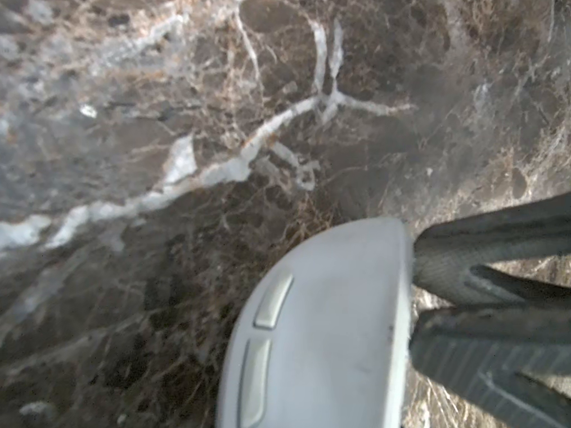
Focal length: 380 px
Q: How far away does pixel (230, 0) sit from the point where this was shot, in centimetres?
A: 10.6 centimetres
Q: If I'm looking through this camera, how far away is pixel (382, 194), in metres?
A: 0.137 metres
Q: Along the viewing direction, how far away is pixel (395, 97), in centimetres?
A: 13.9 centimetres
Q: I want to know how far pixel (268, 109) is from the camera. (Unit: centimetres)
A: 11.2 centimetres
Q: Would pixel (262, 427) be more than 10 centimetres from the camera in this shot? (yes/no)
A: No
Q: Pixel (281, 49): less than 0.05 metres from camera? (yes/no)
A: No
